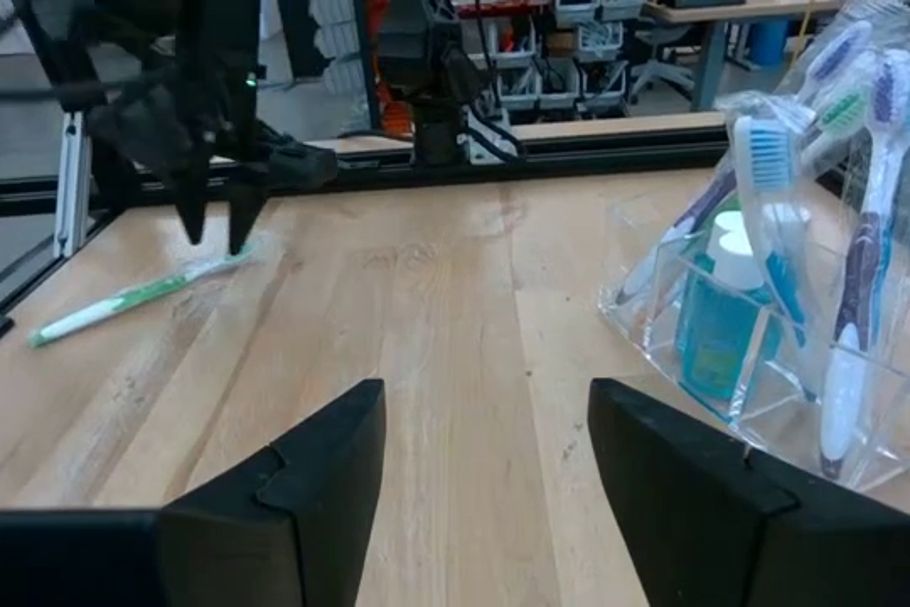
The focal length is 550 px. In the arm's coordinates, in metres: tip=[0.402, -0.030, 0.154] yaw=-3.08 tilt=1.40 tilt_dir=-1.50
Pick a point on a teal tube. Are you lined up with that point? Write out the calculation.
Teal tube: pixel (717, 329)
Spot straight below the gripper: below the picture
Error right in the picture ≈ 0.128 m
Error up in the picture ≈ 0.149 m
Picture right, in the arm's axes = (cos(yaw), sin(yaw)) = (cos(-3.08), sin(-3.08)) = (-0.998, -0.062)
Picture up, in the arm's axes = (-sin(yaw), cos(yaw)) = (0.062, -0.998)
Move = error right × picture right + error up × picture up = 0.128 × (-0.998, -0.062) + 0.149 × (0.062, -0.998) = (-0.119, -0.157) m
Goal = tip + move = (0.402, -0.030) + (-0.119, -0.157) = (0.283, -0.187) m
Length of the move = √((-0.119)² + (-0.157)²) = 0.197 m
Lined up (within 0.02 m)? 0.197 ≥ 0.02, so no
